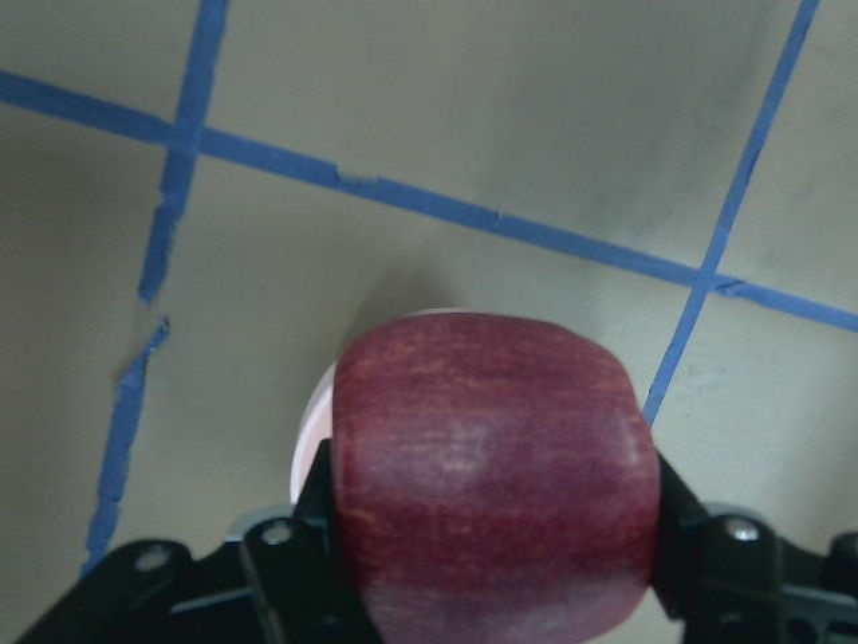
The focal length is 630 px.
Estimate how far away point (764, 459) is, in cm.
36.2
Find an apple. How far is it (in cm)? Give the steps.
Location: (496, 462)
Endpoints: (334, 478), (658, 478)
Apparent size = 658 - 334 = 324 px
True size ~ 6.5 cm
Depth = focal length * true size / apparent size = 630 * 6.5 / 324 = 12.6 cm
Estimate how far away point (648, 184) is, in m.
0.284
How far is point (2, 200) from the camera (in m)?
0.210
